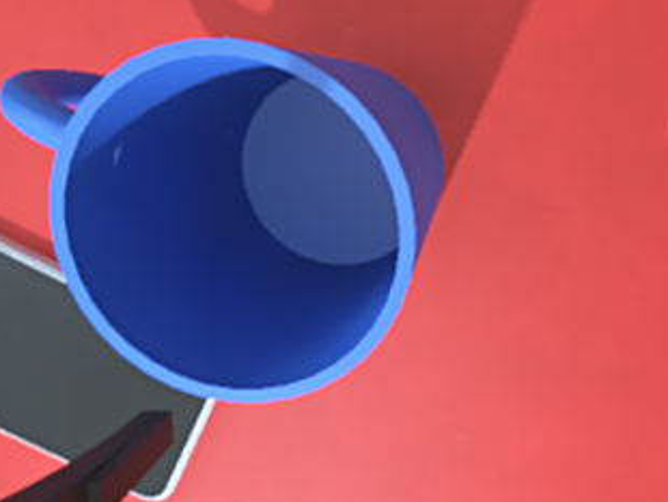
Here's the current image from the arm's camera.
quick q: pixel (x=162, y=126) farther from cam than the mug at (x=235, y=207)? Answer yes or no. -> No
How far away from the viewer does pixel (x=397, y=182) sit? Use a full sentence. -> Measured from the camera, pixel (x=397, y=182) is 12.9 cm away.
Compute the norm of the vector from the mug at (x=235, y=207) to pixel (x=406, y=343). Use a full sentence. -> The Euclidean distance from the mug at (x=235, y=207) to pixel (x=406, y=343) measures 8.0 cm.
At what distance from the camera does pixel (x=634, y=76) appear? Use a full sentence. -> Measured from the camera, pixel (x=634, y=76) is 21.2 cm away.
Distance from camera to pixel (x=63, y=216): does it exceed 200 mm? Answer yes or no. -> No
